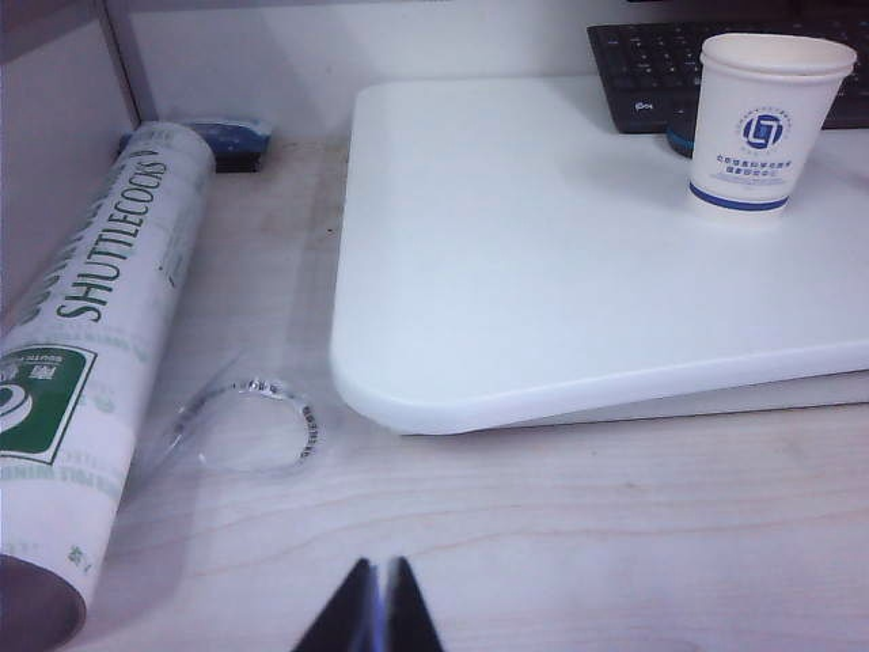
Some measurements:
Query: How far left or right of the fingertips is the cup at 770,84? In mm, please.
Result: right 164 millimetres
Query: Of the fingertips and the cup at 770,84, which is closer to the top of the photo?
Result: the cup at 770,84
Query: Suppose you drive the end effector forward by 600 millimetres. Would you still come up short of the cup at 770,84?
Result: no
